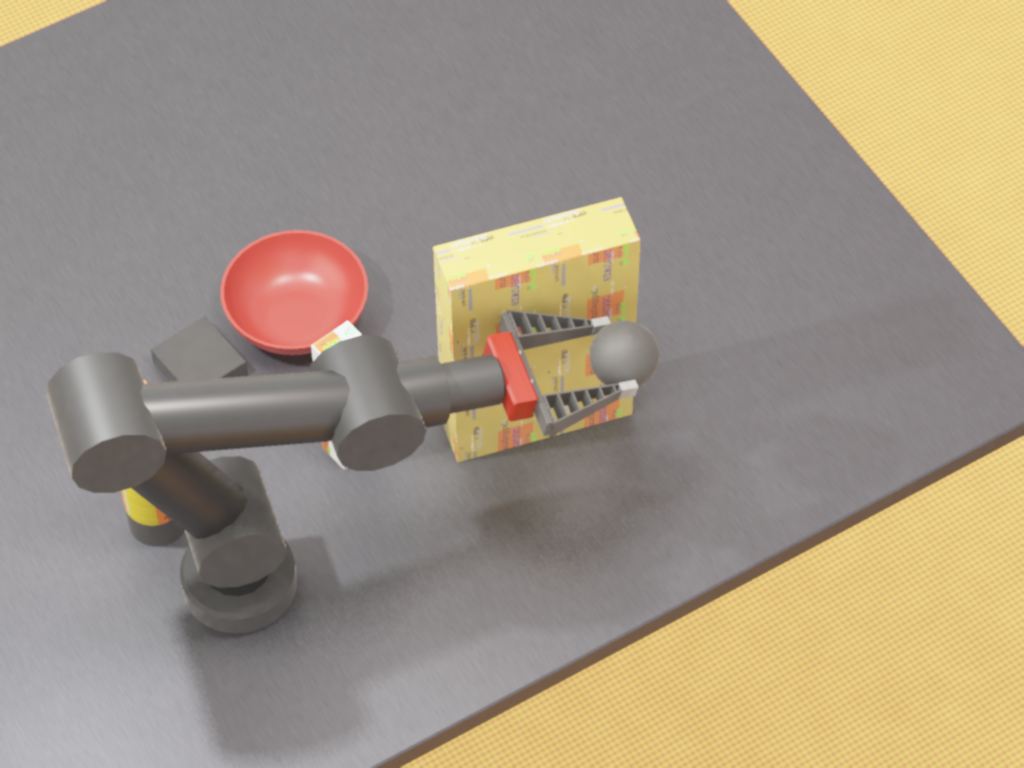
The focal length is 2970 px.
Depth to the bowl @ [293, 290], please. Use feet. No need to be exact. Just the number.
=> 10
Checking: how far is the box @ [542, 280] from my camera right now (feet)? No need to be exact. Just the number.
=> 9
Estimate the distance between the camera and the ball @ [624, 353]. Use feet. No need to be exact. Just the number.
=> 9
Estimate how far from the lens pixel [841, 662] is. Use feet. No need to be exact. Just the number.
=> 13
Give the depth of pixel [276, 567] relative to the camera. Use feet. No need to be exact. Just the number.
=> 9
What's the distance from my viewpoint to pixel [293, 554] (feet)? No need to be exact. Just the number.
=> 10
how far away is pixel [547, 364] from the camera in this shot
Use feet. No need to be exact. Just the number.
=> 10
